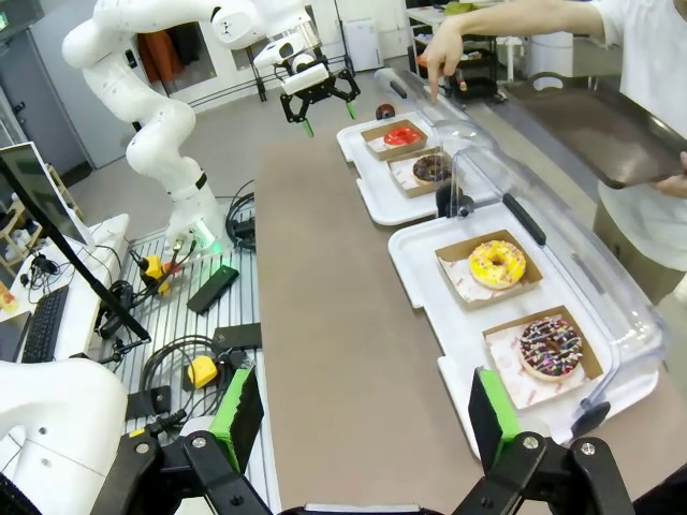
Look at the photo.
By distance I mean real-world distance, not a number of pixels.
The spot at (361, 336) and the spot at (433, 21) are 3.03 m apart.
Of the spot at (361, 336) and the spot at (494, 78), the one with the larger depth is the spot at (494, 78).
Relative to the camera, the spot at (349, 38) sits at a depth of 3.55 m.
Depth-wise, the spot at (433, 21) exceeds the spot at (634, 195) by 2.10 m.
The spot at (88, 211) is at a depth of 3.13 m.
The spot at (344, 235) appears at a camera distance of 0.78 m.
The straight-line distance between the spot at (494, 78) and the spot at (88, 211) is 3.90 m.
